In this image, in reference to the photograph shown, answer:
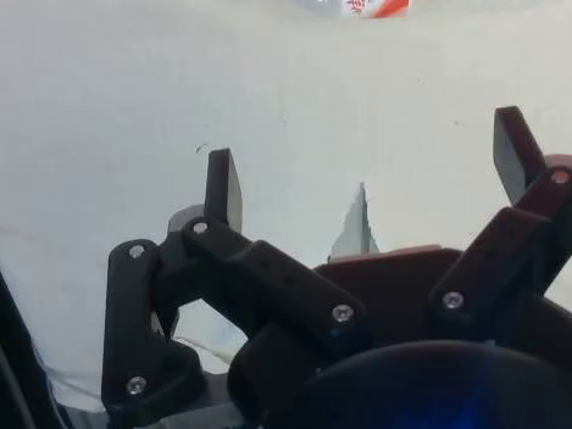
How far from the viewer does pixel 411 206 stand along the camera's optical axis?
0.724m

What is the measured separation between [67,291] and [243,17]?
0.378 m

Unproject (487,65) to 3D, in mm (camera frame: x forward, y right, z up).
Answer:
(617, 164, 122)

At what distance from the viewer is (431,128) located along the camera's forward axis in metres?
0.660

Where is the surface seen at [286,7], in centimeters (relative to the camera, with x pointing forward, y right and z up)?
(57.6, 0.0, 15.8)

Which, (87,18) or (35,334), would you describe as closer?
(87,18)

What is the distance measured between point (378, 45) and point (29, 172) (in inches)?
13.13

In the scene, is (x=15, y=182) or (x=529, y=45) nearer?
(x=529, y=45)

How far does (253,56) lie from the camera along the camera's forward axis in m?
0.605

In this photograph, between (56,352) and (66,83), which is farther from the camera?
(56,352)

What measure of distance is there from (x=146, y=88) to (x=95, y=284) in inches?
10.31

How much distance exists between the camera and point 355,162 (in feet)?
2.243

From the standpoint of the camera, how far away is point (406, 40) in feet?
1.965

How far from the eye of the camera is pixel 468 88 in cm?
63.1

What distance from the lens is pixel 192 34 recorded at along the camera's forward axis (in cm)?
58.9

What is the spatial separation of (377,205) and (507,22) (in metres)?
0.209

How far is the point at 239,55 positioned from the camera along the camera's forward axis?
0.603 metres

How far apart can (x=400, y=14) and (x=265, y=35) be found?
0.396 ft

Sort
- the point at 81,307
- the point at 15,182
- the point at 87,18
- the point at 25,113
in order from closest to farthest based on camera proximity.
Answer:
the point at 87,18
the point at 25,113
the point at 15,182
the point at 81,307

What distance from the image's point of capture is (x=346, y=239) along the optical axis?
0.753 meters

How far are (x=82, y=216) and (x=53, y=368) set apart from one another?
26.3 centimetres

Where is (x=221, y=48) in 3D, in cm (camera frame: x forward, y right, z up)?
(59.9, -5.2, 13.3)

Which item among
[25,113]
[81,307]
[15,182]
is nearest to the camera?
[25,113]
